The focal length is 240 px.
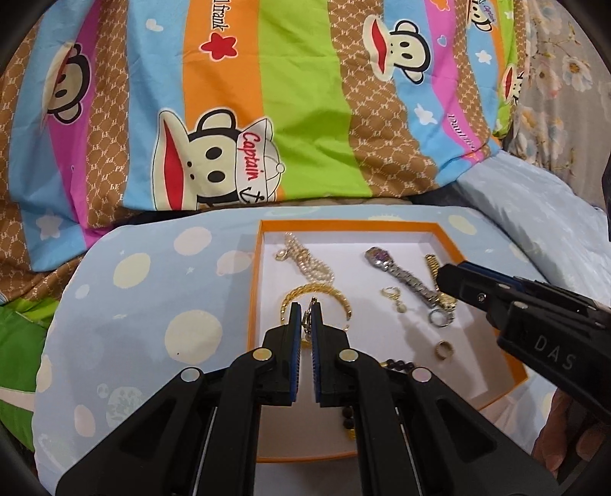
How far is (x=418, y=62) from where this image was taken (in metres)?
0.376

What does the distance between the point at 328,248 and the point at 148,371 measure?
20.7cm

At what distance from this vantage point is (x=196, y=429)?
0.163 feet

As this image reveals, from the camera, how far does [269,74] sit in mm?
315

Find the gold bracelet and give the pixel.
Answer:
[328, 293]

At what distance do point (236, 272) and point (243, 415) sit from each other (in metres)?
0.175

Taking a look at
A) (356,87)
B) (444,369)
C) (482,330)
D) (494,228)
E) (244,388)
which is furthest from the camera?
(356,87)

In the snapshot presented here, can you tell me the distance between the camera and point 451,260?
0.223 meters

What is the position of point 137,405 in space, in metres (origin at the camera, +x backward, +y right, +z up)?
(-0.110, -0.124, -0.116)

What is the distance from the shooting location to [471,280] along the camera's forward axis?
0.108m

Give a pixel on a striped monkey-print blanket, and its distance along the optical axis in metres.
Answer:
(267,115), 0.330 metres

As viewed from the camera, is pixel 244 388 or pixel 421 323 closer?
pixel 244 388

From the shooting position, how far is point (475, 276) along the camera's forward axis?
10.6 centimetres

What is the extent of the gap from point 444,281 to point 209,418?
0.464ft

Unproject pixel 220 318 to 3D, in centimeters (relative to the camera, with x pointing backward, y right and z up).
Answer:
(-17.9, -6.9, -5.8)

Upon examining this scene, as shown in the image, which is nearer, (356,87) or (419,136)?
(356,87)

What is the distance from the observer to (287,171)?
369mm

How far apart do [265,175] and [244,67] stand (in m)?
0.200

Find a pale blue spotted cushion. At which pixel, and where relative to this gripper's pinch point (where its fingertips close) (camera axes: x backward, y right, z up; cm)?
(153,305), offset (-4.8, -13.9, -1.8)

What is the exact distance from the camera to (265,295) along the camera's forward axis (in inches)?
7.78

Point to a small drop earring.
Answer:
[306, 321]
